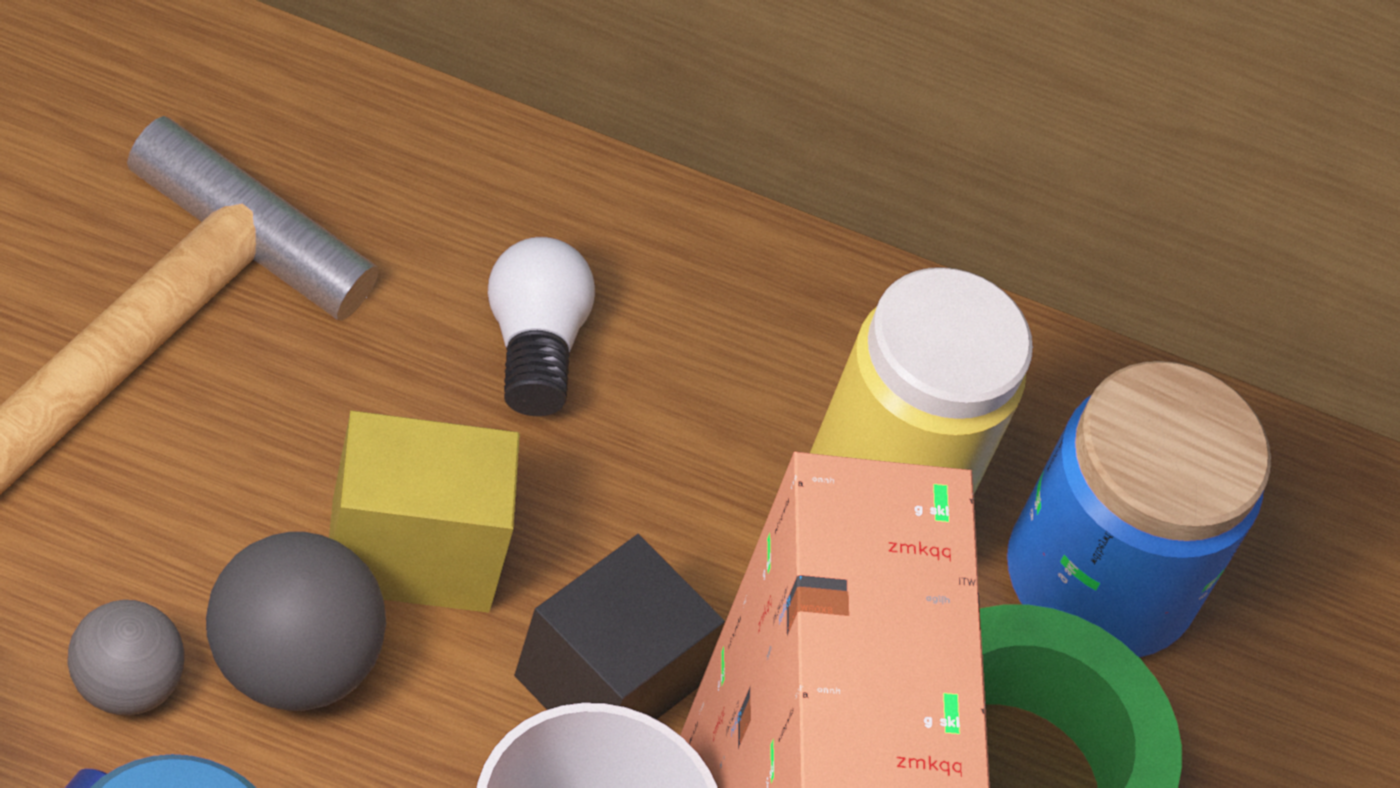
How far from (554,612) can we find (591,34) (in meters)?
1.243

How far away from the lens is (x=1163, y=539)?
4.318 ft

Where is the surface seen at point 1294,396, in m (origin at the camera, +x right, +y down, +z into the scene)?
(0.417, 0.002, 2.428)

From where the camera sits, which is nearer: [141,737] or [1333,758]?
[141,737]

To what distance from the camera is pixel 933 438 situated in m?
1.278

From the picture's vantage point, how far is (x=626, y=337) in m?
1.431

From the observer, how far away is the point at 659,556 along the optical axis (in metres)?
1.312

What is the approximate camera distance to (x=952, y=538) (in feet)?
3.742

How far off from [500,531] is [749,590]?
0.432 feet

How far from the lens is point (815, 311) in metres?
1.457

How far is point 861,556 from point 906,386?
148 mm

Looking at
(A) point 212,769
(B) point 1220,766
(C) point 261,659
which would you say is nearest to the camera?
(A) point 212,769

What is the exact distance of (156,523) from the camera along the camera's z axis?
133.9 centimetres

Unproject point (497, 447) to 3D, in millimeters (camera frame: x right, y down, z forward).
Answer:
(-77, 20, 1311)

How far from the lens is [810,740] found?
1088mm

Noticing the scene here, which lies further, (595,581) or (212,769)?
(595,581)
